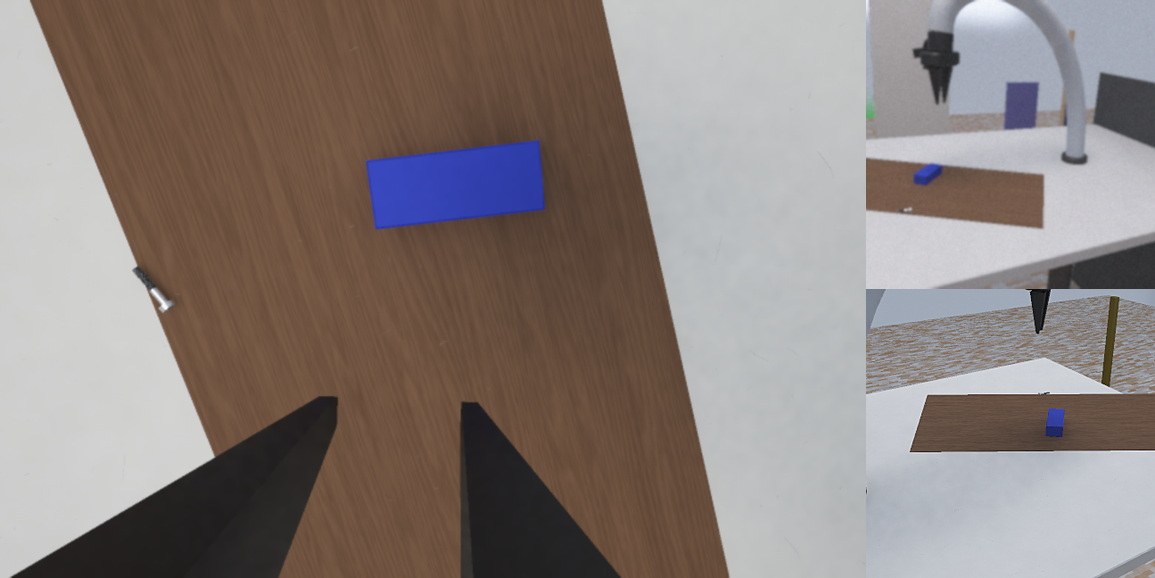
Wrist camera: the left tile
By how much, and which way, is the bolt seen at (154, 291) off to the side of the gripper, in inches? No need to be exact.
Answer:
left by 7 in
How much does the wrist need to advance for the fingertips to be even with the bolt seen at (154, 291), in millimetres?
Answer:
212 mm
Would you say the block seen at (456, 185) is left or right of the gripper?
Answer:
right
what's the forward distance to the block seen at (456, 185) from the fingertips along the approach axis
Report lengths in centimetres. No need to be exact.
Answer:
19 cm
